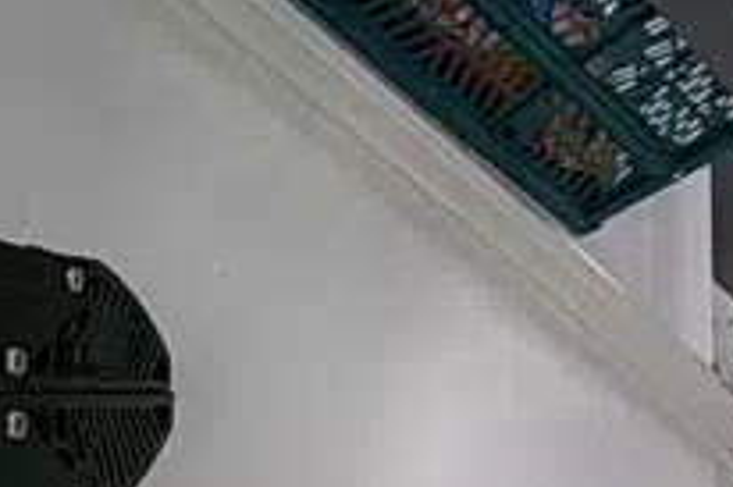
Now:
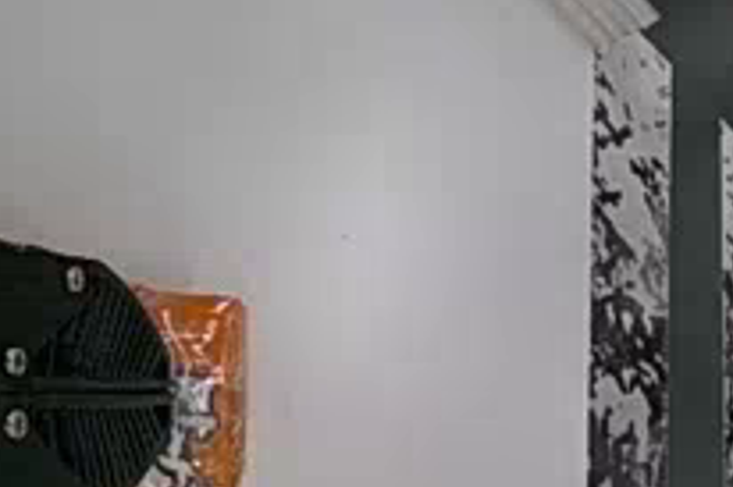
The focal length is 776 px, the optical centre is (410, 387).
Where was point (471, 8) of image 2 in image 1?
[584, 456]
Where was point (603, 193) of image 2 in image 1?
hidden
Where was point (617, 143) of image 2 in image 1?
hidden
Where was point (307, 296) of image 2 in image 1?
out of view
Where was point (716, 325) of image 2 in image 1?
out of view
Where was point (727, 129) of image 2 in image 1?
out of view
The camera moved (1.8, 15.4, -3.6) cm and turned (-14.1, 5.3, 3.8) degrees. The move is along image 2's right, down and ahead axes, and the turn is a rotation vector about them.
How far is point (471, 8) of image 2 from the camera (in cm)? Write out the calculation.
In image 1: (584, 456)
Lens distortion: small
Without the rotation = (584, 456) rotated by (14.1, -5.3, -3.8) degrees = (509, 255)
Disparity in y = 255 - 8 = 247 px
Pixels from centre = 255 - 387 = -132 px
Depth = (focal length * move down - pixels from centre * move ahead) / disparity = (776 * 15.4 - (-132) * (-3.6)) / 247 = (11950.4 - 475.2) / 247 = 11475.2 / 247 = 46.5 cm
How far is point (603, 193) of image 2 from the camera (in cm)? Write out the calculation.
In image 1: hidden, so can't triangulate
Depth ~ 199.1 cm
